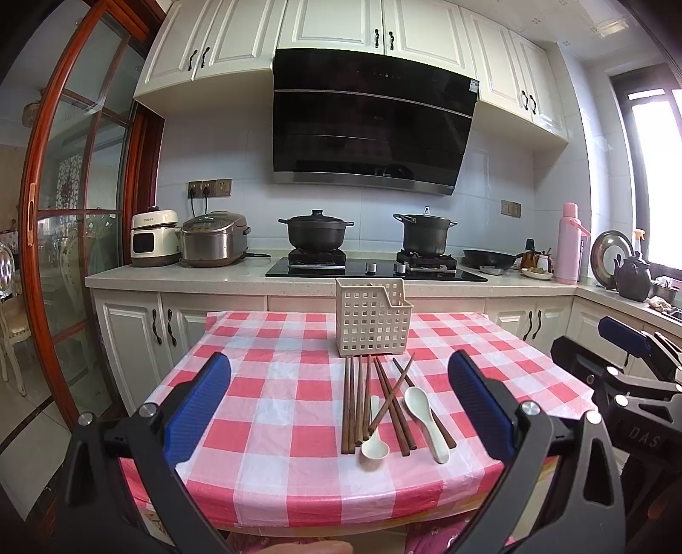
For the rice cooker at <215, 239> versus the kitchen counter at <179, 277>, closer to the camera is the kitchen counter.
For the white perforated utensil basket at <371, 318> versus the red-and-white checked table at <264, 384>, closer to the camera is the red-and-white checked table.
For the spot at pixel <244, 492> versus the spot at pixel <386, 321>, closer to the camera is the spot at pixel <244, 492>.
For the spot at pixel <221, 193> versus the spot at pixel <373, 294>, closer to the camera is the spot at pixel <373, 294>.
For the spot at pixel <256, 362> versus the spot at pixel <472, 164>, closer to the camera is the spot at pixel <256, 362>.
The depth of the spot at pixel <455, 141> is 105.2 cm.
